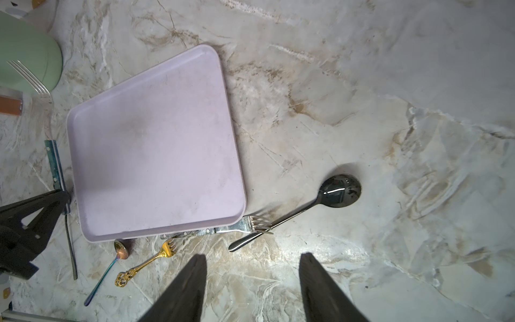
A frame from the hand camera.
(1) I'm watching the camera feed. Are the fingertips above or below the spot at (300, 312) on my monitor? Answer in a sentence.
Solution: In the 2D image, the fingertips are above the spot at (300, 312).
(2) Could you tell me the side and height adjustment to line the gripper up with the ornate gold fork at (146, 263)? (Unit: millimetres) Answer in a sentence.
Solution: The in-plane displacement between the gripper axis and the ornate gold fork at (146, 263) amounts to 203 millimeters to the left and 225 millimeters down.
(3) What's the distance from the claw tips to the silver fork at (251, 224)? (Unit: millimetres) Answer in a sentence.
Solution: The gap between the jaw tips and the silver fork at (251, 224) is about 187 millimeters.
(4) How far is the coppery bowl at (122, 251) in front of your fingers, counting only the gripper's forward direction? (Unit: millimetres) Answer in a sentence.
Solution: The coppery bowl at (122, 251) lies ahead of the gripper tips, along the gripper axis, by 174 millimeters.
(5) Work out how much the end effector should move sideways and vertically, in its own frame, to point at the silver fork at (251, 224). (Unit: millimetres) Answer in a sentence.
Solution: The in-plane displacement from the gripper axis to the silver fork at (251, 224) amounts to 6 millimeters to the left and 119 millimeters down.
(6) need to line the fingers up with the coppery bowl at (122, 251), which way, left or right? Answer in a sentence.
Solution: The coppery bowl at (122, 251) is positioned to the gripper's left.
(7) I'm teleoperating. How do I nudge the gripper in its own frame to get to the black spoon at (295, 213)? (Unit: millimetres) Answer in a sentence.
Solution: The fingertips will meet the black spoon at (295, 213) after a gripper-frame move of 57 millimeters to the right, 87 millimeters down and 132 millimeters forward.
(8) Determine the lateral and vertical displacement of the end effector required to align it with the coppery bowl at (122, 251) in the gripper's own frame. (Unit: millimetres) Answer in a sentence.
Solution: The alignment correction needed for the coppery bowl at (122, 251) in the gripper's own frame is 256 millimeters to the left and 216 millimeters down.
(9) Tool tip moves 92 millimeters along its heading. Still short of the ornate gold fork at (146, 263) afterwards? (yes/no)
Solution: yes
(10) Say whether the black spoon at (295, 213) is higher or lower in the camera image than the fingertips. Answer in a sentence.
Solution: The black spoon at (295, 213) is higher in the camera image.
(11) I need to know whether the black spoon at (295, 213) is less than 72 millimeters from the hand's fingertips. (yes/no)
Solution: no
